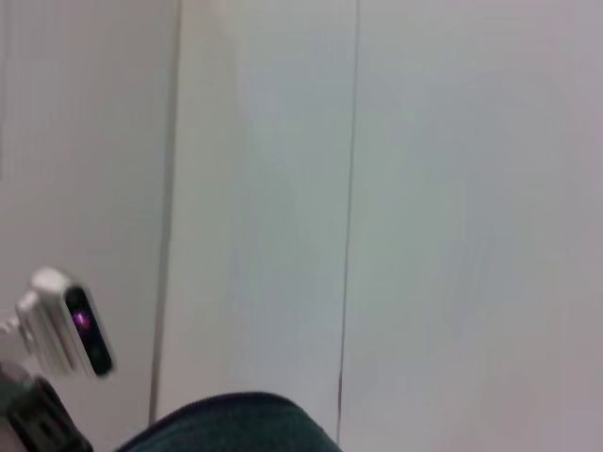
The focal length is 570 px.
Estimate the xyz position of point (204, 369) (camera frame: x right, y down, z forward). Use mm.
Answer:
(-201, 278, 1122)

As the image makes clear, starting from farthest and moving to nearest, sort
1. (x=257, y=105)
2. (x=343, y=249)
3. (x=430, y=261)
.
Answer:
(x=257, y=105) → (x=343, y=249) → (x=430, y=261)

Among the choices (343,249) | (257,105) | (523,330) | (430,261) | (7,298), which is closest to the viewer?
(523,330)

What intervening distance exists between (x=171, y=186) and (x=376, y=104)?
2.833 feet

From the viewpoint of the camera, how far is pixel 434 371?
56.5 cm

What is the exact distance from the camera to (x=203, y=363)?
1130 millimetres

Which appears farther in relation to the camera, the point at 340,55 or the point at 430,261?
the point at 340,55

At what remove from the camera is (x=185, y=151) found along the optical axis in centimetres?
131.7

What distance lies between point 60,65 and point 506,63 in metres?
1.146

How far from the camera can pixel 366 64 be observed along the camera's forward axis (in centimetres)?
68.2

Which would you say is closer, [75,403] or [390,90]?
[390,90]

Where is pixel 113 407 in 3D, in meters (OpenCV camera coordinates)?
(-0.473, 0.436, 1.401)

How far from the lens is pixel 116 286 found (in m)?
1.391

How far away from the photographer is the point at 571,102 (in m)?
0.450

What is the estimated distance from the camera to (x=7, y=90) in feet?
4.250

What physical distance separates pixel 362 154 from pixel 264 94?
0.314m

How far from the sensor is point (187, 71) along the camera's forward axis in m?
1.335

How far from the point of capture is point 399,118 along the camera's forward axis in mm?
622

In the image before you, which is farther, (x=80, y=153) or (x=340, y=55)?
(x=80, y=153)

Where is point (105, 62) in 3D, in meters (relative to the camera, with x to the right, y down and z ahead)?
(-0.484, -0.397, 1.376)

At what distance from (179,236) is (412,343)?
0.840 metres

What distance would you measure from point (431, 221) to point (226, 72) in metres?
0.668

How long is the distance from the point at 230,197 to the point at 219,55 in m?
0.310
